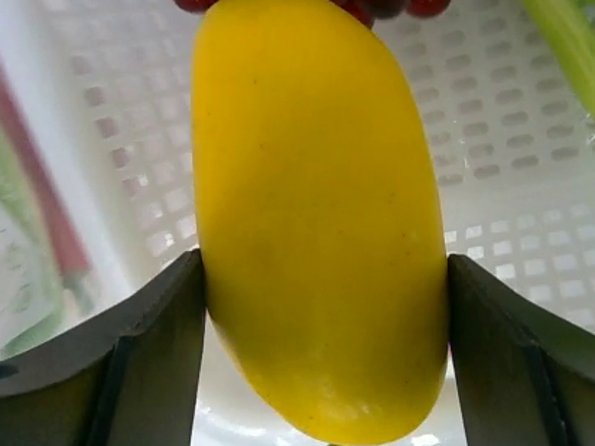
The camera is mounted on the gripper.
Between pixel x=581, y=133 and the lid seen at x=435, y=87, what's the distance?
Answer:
I can't tell, because I don't see any lid.
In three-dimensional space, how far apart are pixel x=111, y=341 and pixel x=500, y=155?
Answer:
about 187 mm
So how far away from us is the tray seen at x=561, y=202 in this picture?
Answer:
about 220 mm
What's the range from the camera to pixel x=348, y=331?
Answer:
about 128 mm
